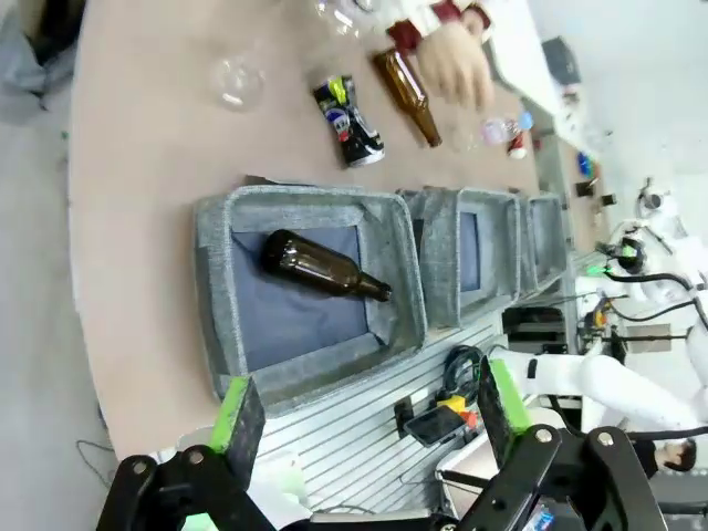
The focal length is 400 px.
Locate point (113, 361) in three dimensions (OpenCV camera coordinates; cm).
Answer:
(-23.3, 8.7, 33.4)

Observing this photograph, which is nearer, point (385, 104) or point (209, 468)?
point (209, 468)

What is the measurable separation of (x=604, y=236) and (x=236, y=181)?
2807 millimetres

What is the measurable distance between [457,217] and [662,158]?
11.413 feet

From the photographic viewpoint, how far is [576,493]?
0.284 ft

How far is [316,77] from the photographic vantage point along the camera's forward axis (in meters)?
0.539

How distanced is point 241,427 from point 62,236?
120.1 centimetres

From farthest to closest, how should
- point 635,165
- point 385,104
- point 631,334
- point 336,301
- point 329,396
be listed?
1. point 635,165
2. point 631,334
3. point 385,104
4. point 336,301
5. point 329,396

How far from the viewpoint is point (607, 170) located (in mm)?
3121

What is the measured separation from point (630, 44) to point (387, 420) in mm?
3555

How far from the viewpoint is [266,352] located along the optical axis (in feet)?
1.488

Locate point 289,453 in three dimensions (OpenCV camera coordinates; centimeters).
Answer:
(-11.1, 30.9, 63.1)

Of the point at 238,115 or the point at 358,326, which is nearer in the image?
the point at 238,115

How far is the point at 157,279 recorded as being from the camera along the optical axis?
0.374m

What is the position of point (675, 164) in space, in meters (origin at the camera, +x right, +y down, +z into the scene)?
(2.816, -0.940, 2.631)

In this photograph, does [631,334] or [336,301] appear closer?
[336,301]

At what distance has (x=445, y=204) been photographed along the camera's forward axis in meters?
0.577

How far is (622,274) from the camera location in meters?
0.971

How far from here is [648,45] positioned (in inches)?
91.06

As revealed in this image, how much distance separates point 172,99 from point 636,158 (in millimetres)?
3812

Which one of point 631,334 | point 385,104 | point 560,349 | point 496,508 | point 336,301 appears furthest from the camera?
point 631,334

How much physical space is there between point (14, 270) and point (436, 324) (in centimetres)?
112.9

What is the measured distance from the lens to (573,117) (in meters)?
2.089
